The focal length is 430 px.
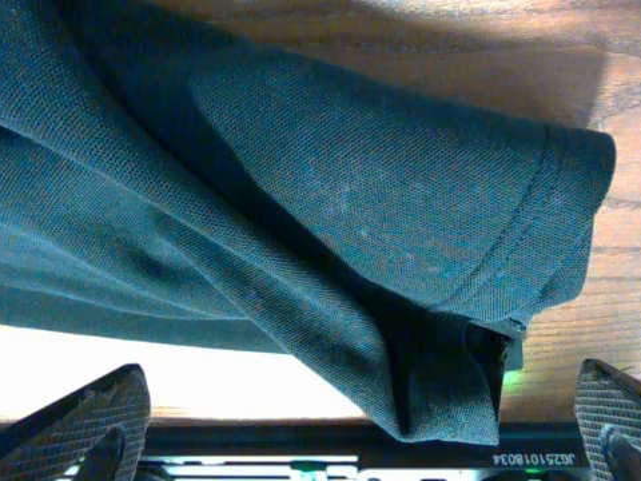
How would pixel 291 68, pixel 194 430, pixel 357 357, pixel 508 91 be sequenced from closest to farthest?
pixel 291 68 → pixel 508 91 → pixel 357 357 → pixel 194 430

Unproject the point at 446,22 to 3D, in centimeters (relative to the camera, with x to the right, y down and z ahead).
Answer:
(3.7, -6.4, 12.4)

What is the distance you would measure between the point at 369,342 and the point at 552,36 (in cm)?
11.3

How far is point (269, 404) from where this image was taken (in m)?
0.26

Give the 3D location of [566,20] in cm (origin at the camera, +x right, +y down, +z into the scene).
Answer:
(7.2, -6.4, 11.9)

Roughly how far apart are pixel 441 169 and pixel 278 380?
174mm

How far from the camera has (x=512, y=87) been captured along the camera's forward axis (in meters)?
0.13

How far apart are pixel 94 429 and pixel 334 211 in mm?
78

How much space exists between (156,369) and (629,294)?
0.803ft

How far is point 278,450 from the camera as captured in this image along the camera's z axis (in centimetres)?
26.8

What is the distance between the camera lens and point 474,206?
119 mm

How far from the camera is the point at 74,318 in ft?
0.69

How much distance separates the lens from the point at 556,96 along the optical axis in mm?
133

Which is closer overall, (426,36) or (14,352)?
(426,36)

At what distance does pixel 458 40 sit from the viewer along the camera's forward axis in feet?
0.41

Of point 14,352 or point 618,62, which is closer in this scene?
point 618,62

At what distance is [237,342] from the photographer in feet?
0.69

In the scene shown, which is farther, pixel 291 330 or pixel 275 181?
pixel 291 330

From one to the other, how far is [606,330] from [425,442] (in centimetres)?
12.1

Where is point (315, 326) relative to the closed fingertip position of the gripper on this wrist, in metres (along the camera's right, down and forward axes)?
(-0.009, -0.004, 0.058)

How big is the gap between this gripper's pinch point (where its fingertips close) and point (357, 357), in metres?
0.06

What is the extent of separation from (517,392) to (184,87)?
0.23 meters

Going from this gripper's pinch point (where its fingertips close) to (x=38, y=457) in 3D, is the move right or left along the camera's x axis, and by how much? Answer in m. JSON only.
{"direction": "left", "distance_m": 0.052}

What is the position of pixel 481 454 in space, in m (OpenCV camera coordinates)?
(0.092, 0.123, 0.241)

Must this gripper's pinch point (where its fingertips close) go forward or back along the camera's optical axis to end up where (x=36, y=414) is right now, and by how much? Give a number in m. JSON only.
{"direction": "back", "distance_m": 0.018}

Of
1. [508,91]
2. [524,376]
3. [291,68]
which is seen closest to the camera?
[291,68]

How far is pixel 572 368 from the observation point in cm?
21.7
